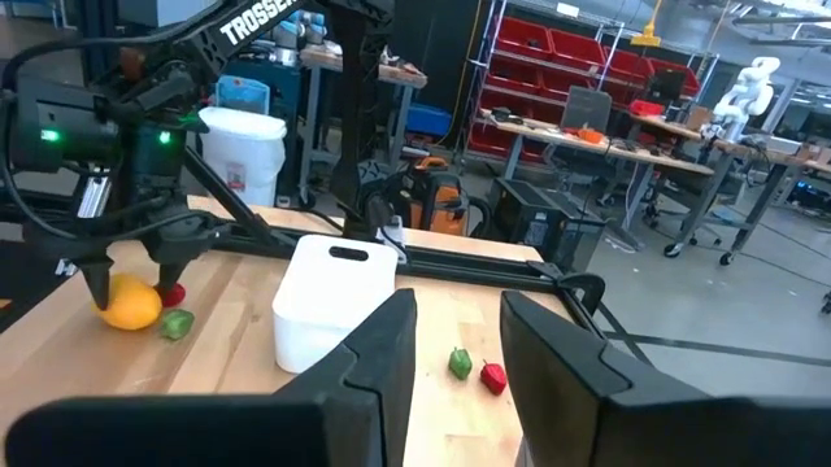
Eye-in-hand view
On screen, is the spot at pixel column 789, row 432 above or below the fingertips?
Below.
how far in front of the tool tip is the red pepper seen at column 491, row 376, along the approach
31.9 centimeters.
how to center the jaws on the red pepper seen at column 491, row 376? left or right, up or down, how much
7.9 centimeters right; 28.1 centimeters down.
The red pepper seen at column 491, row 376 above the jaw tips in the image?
No.
